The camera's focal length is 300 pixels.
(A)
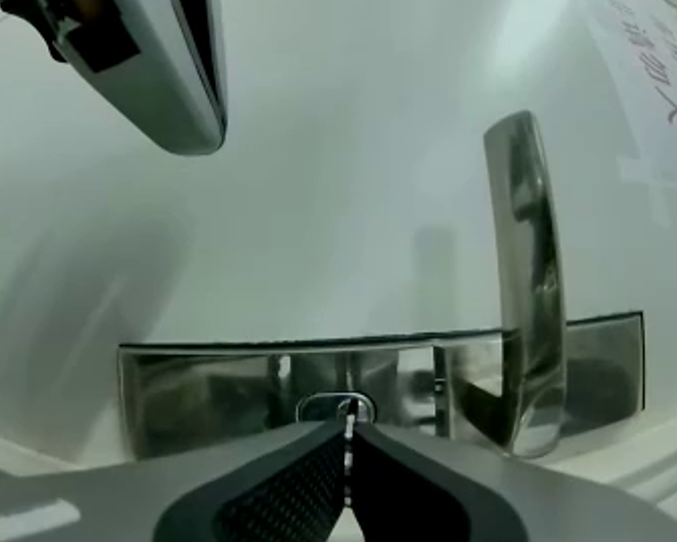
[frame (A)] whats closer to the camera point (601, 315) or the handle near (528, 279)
The handle near (528, 279)

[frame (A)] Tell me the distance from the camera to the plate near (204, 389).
About 14.2 cm

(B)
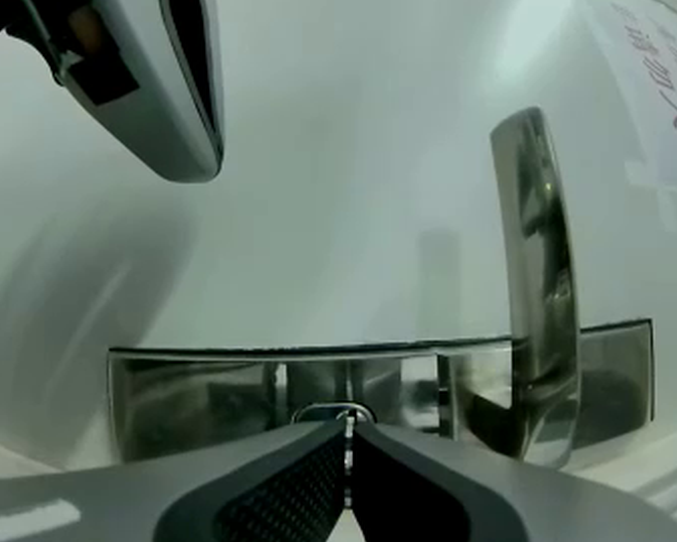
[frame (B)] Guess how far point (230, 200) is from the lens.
About 16.1 cm

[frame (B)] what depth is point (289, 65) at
About 17.8 cm

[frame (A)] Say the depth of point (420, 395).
About 13.4 cm

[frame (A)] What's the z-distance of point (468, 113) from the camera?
About 17.3 cm

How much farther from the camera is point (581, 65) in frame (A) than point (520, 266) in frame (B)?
8.8 cm

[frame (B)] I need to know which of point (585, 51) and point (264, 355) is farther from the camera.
Point (585, 51)

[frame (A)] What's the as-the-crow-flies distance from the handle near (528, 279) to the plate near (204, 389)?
About 15.2 cm

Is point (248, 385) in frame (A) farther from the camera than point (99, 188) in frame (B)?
No

